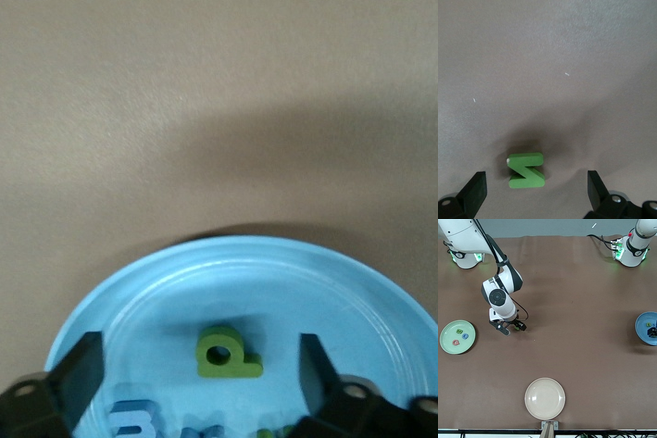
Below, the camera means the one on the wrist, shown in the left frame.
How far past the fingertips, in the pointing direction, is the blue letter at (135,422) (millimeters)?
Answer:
20
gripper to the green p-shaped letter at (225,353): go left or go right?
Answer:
right
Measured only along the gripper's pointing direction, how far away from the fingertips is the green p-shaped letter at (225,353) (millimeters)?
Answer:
15
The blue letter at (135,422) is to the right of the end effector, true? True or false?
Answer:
false
